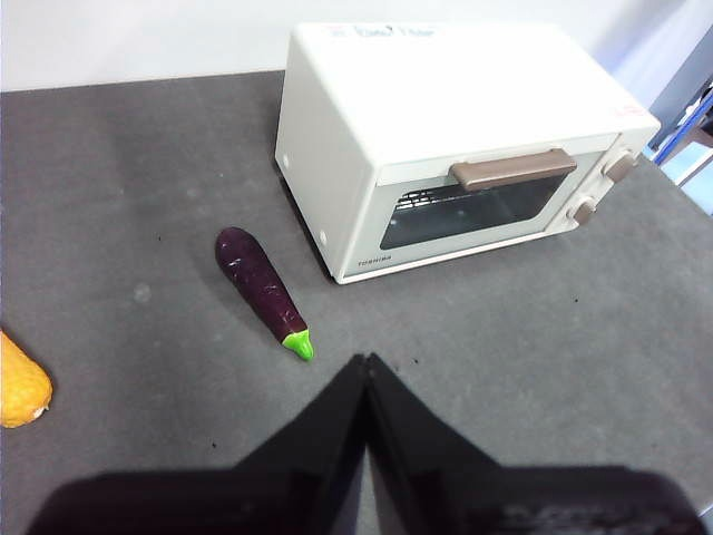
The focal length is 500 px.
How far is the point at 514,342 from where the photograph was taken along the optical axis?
573 millimetres

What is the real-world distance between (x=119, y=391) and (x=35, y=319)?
0.357 ft

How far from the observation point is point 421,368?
0.526 m

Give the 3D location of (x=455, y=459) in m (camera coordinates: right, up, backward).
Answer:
(0.014, -0.030, -0.080)

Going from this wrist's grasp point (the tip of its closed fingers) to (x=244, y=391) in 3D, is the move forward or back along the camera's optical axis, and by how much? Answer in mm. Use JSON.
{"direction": "forward", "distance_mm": 347}

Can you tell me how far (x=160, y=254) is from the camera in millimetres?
539

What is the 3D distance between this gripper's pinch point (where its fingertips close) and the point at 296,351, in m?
0.383

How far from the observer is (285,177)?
605mm

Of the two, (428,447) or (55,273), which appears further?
(55,273)

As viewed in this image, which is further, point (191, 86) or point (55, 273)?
point (191, 86)

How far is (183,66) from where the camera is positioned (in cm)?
71.1

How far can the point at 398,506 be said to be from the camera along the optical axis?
0.083 metres

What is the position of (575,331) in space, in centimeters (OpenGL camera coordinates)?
(25.0, -7.6, -60.5)

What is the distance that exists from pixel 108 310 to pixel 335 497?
47.0cm

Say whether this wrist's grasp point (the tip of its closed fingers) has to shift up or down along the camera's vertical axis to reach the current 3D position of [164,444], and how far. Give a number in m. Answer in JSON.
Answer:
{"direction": "down", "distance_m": 0.118}

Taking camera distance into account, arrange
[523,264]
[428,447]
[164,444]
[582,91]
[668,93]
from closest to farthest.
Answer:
[428,447] → [164,444] → [582,91] → [523,264] → [668,93]

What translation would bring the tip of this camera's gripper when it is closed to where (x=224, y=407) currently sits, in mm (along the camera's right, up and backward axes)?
(-128, -96, -334)

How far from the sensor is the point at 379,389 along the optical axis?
0.351 feet

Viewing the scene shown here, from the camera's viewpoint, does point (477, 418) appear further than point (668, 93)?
No

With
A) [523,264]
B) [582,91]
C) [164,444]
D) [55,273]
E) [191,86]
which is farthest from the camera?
[191,86]

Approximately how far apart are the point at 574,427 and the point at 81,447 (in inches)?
18.14

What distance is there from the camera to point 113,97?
26.29 inches

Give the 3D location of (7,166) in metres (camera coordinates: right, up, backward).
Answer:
(-0.397, 0.113, -0.562)

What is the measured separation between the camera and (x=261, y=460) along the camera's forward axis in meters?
0.081

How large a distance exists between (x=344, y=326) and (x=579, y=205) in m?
0.327

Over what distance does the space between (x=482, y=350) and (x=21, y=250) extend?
1.593 feet

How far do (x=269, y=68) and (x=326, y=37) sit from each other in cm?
31.6
